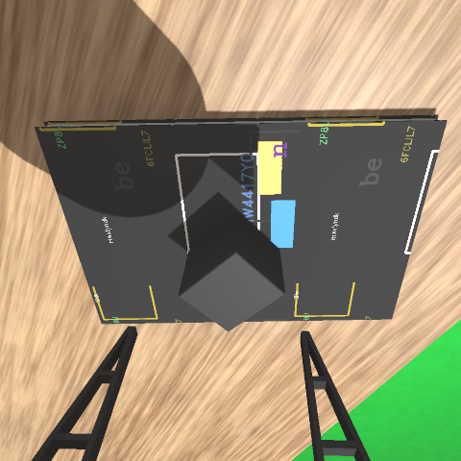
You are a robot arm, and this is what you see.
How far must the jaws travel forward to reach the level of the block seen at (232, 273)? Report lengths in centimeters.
4.0 cm

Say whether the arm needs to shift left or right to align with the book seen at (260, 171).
Right

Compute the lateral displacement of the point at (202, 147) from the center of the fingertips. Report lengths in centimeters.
Left: 1.3 cm

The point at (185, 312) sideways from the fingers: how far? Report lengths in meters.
Left: 0.033 m

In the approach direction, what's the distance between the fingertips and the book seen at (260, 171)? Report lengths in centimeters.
8.2 cm

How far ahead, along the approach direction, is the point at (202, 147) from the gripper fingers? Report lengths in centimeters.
8.1 cm

